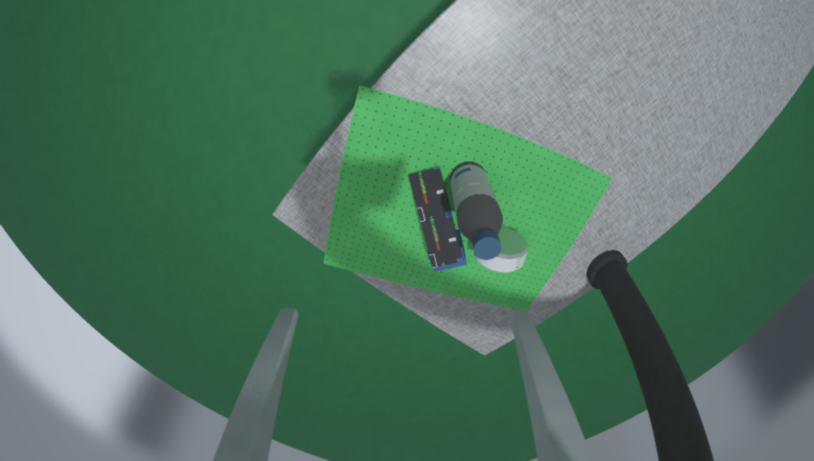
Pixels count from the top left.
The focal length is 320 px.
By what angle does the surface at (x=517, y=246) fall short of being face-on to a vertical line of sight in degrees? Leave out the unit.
90
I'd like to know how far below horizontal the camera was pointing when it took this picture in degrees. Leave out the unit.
56
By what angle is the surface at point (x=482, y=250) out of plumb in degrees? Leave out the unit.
90
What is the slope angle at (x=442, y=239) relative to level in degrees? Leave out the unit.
23
